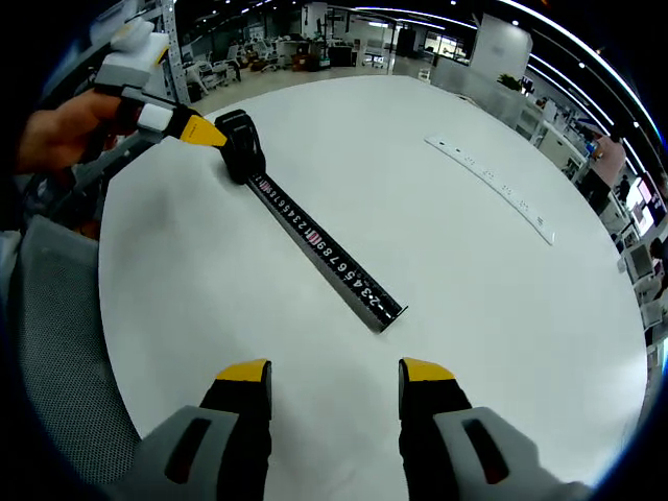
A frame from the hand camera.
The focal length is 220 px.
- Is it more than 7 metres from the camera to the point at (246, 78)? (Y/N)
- N
